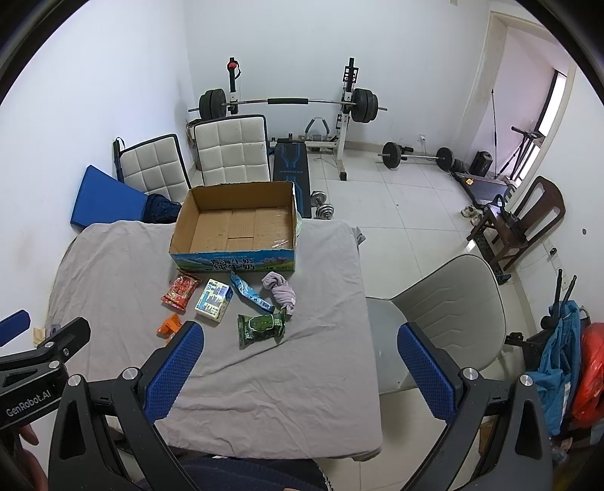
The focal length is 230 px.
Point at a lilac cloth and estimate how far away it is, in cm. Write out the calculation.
Pixel: (281, 289)
Edge pixels: (267, 274), (293, 306)
Size in the image = √((293 - 267)² + (306 - 274)²) = 41 px
Real size ≈ 8.6 cm
Distance = focal length · real size / size in the image = 230 · 8.6 / 41 = 48.2 cm
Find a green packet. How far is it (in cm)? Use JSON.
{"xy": [261, 325], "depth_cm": 43.5}
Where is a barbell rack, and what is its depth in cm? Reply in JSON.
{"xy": [288, 101], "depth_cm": 141.5}
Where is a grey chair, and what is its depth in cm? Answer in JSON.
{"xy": [446, 314], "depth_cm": 55.5}
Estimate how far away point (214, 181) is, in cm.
108.0
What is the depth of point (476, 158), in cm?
195.6
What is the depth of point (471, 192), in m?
1.819
